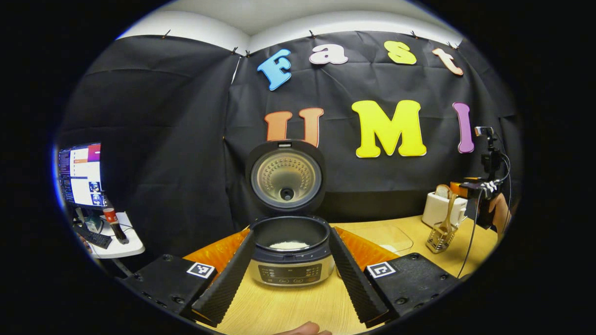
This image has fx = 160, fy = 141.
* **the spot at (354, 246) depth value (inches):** 4.2
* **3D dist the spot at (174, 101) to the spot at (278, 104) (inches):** 23.6
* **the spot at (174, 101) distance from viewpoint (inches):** 22.3
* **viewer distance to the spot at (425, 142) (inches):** 19.2
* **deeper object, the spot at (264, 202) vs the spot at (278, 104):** spot at (278, 104)
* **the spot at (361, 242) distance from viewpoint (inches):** 4.3
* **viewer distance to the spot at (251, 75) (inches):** 32.4
